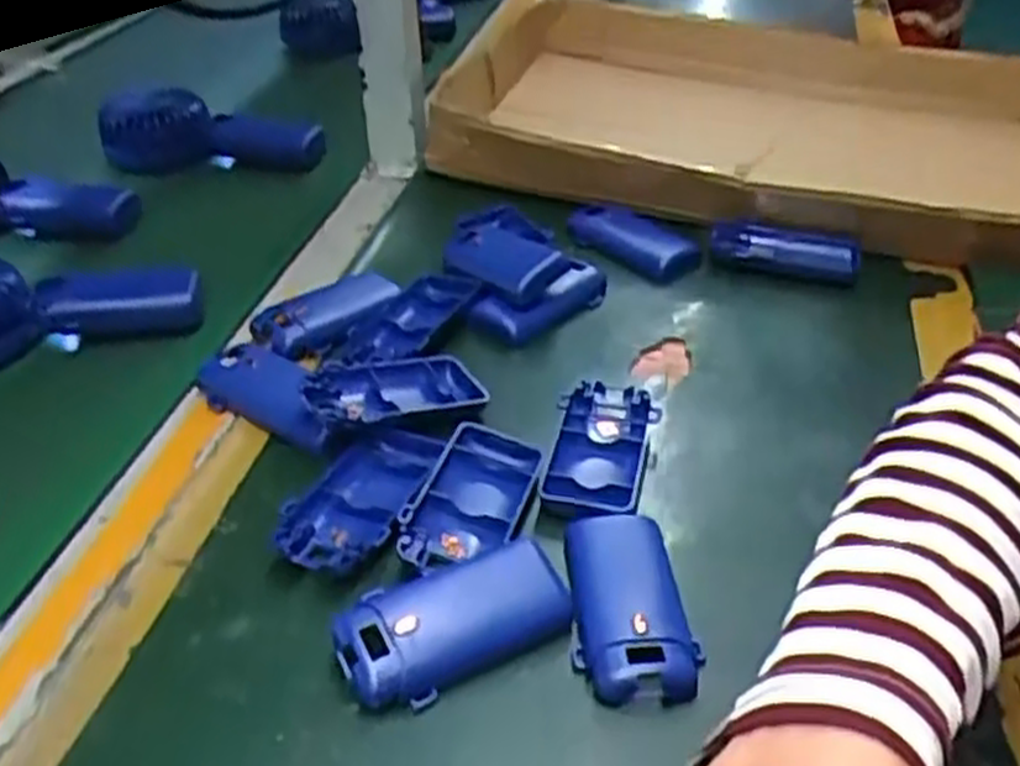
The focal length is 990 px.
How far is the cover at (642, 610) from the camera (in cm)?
40.6
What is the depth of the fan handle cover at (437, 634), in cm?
39.6
